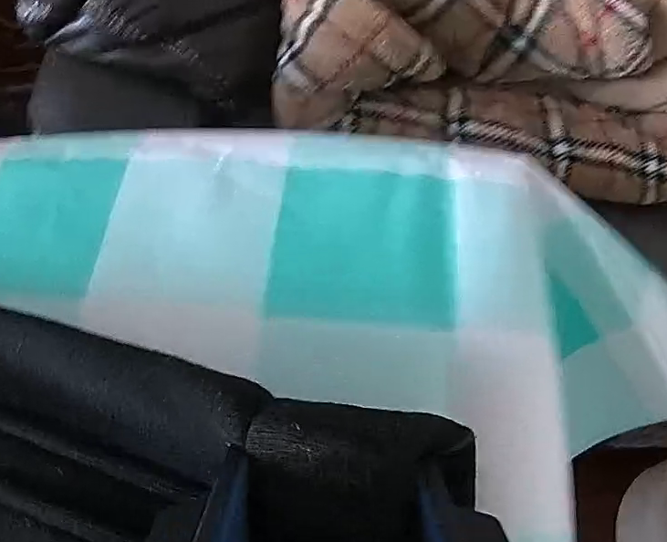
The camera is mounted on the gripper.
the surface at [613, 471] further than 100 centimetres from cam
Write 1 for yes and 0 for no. 0
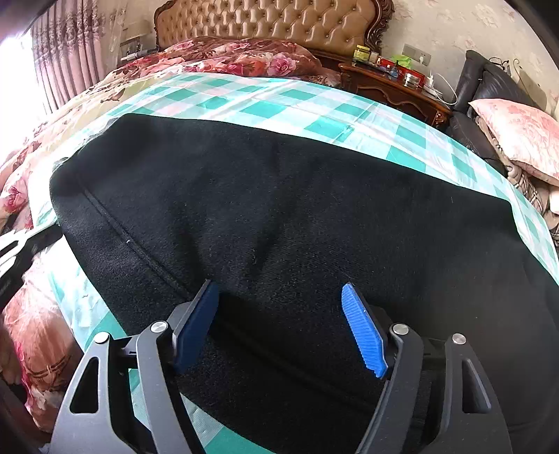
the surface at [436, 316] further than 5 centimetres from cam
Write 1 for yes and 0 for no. 1
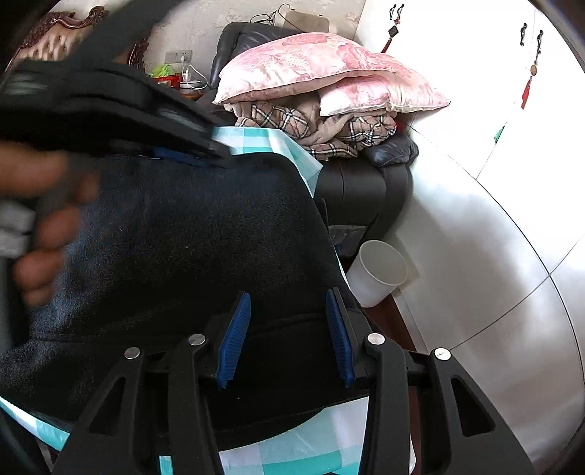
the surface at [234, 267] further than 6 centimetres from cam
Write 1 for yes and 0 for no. 1
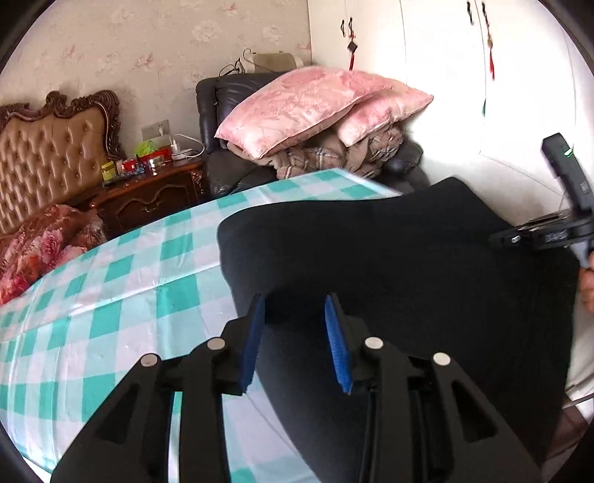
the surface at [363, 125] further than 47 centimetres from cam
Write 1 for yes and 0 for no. 1
